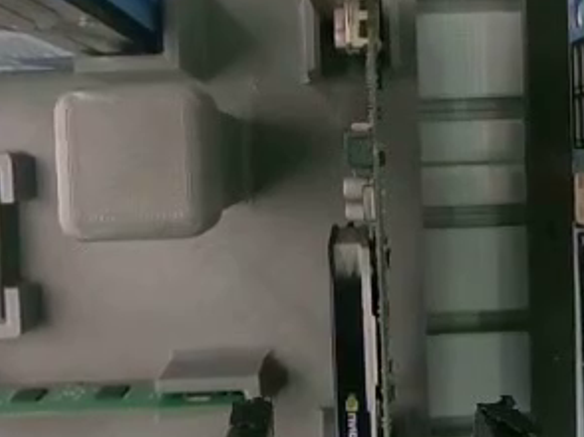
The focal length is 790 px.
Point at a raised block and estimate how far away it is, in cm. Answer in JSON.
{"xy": [136, 159], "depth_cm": 14.5}
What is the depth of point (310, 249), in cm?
28.7
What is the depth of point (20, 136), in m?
0.28
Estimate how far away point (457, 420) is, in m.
0.29
